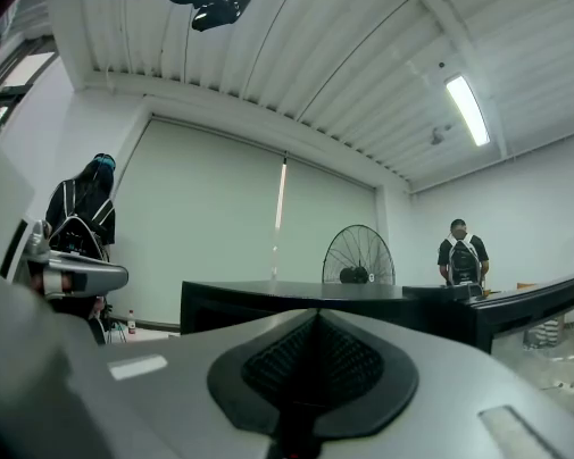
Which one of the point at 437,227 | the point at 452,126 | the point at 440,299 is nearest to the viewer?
the point at 440,299

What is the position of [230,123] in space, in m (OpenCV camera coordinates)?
(-0.685, -1.199, 1.774)

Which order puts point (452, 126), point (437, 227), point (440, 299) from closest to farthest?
point (440, 299), point (452, 126), point (437, 227)

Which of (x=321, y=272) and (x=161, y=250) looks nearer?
(x=161, y=250)

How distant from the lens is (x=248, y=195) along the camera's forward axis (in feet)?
6.26

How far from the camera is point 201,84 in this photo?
1529 millimetres

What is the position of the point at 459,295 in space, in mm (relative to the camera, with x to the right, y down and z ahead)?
(155, 64, 103)

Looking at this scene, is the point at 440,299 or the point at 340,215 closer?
the point at 440,299

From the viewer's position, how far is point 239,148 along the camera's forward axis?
6.414ft

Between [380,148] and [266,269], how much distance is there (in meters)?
2.36

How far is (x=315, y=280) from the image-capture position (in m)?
2.04

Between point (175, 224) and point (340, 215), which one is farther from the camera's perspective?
point (340, 215)

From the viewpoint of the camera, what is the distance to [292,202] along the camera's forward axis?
2.11 m

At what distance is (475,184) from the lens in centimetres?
179.7

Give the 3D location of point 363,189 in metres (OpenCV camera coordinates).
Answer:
(1.293, -0.703, 2.696)

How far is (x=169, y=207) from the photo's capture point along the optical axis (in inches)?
61.50

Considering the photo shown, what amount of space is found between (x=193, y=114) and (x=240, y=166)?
0.81 m

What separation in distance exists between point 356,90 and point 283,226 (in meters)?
1.73

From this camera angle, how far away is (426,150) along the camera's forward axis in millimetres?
1965

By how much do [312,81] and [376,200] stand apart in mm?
2158

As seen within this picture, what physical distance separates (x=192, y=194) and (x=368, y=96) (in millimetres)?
2146

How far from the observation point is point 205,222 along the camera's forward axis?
1681 millimetres

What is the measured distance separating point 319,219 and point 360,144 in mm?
1309
